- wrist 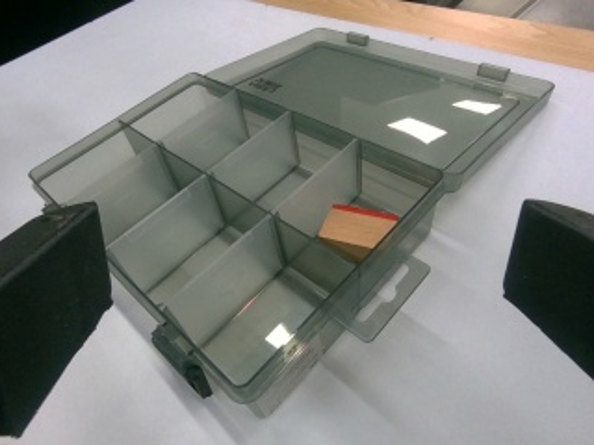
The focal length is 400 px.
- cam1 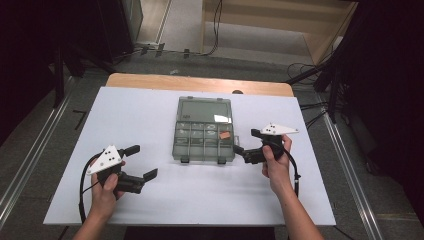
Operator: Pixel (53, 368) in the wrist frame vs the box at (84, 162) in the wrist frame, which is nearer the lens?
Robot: pixel (53, 368) in the wrist frame
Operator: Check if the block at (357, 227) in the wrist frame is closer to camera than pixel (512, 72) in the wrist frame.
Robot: yes
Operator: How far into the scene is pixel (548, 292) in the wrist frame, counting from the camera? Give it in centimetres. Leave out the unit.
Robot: 7.7
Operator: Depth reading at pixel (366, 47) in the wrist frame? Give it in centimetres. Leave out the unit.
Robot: 34.3
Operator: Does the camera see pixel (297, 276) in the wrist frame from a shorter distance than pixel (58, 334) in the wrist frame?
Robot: no
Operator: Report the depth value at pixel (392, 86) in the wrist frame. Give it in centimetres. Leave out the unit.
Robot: 30.5
